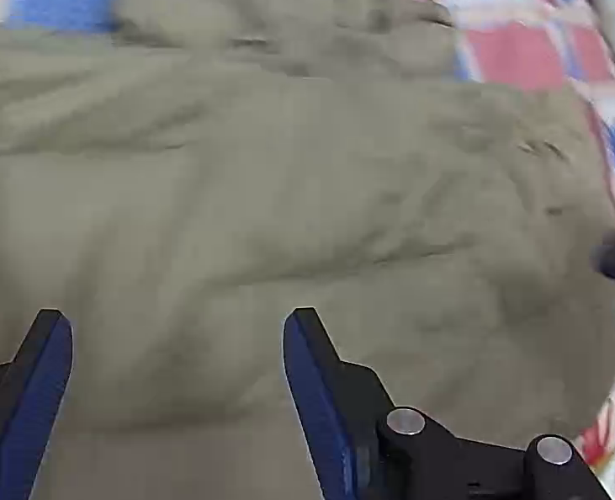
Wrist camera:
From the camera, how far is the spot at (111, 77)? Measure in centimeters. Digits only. 23.7
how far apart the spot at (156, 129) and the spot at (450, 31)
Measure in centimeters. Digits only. 28.8
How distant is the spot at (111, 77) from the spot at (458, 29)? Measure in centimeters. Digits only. 37.2
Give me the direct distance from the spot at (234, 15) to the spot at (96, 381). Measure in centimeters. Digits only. 22.3
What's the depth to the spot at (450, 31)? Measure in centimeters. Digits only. 40.9
